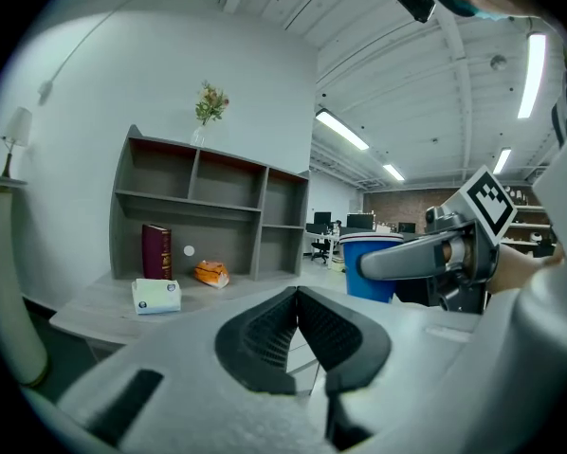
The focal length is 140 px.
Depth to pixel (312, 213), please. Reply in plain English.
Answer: Depth: 3912 mm.
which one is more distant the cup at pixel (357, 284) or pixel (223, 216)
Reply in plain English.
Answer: Pixel (223, 216) is more distant.
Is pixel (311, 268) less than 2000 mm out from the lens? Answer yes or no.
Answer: No.
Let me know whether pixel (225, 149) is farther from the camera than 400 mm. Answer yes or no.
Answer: Yes.
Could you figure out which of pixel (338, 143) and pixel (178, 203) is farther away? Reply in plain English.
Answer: Pixel (338, 143) is more distant.
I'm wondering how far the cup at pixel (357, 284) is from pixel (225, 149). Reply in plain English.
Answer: approx 783 mm
